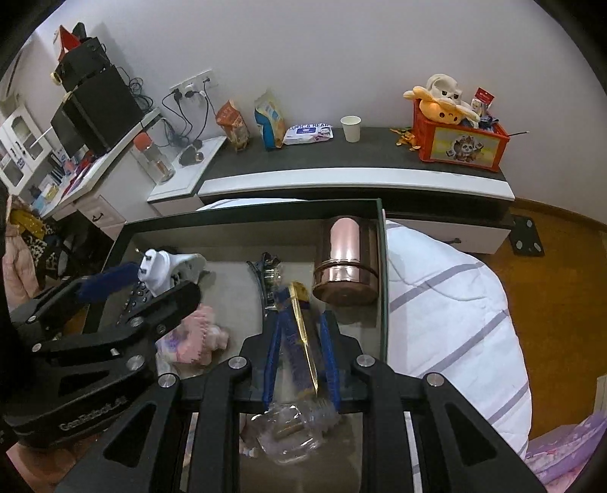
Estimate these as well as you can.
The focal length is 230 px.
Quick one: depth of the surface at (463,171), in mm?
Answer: It's about 607 mm away.
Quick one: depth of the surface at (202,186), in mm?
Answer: It's about 850 mm away.
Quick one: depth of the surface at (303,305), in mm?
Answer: It's about 173 mm away.
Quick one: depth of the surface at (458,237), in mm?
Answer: It's about 737 mm away.
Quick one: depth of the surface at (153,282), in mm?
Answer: It's about 168 mm away.
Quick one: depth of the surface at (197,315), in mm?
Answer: It's about 176 mm away.
